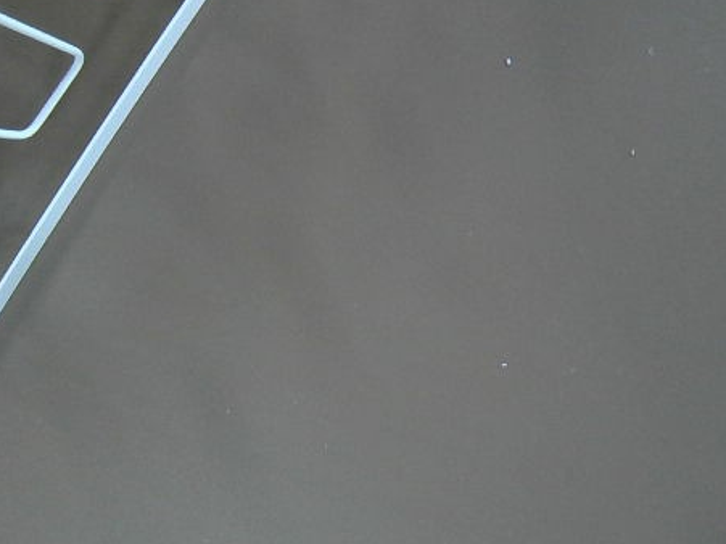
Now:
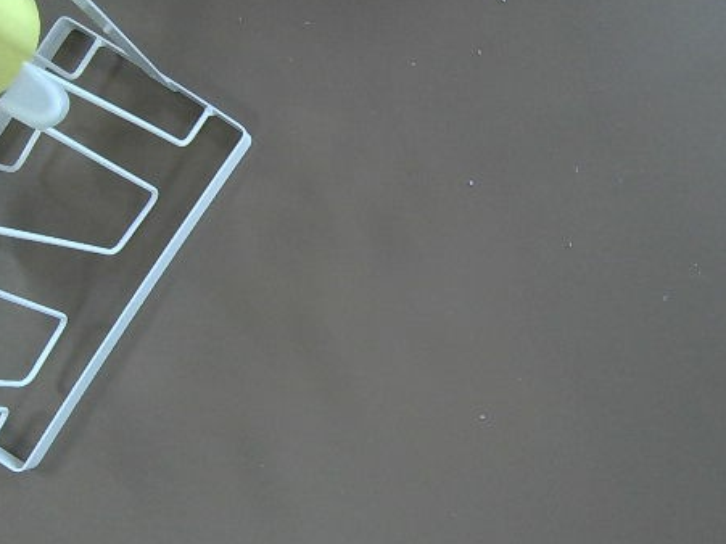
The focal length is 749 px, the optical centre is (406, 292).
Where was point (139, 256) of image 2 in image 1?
[62, 141]
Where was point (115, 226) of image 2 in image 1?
[28, 97]
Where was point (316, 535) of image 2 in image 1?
[292, 495]
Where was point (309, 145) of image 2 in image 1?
out of view
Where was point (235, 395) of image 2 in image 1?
[192, 326]
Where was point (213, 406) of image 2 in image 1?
[164, 338]
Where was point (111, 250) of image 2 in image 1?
[24, 132]
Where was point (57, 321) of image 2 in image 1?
out of view
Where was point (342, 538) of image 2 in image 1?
[323, 500]
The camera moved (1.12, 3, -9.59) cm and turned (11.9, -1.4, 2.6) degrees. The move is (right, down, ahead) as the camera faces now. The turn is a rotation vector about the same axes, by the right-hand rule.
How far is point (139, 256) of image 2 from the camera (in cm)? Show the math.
In image 1: (62, 141)
Lens distortion: small
Without the rotation = (62, 141) rotated by (-11.9, 1.4, -2.6) degrees = (87, 314)
Shift in y = 314 - 256 = 58 px
Pixels from centre = 314 - 292 = 22 px
Depth = (focal length · move down - pixels from centre · move ahead) / shift = (749 · 3 - 22 · (-9.59)) / 58 = (2247 - (-210.98)) / 58 = 2457.98 / 58 = 42.4 cm
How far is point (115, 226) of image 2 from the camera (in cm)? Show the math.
In image 1: (28, 97)
Lens distortion: small
Without the rotation = (28, 97) rotated by (-11.9, 1.4, -2.6) degrees = (57, 274)
Shift in x = 57 - 115 = -58 px
Pixels from centre = 57 - 406 = -349 px
Depth = (focal length · move right - pixels from centre · move ahead) / shift = (749 · 1.12 - (-349) · (-9.59)) / (-58) = (838.88 - 3346.91) / (-58) = -2508.03 / (-58) = 43.2 cm
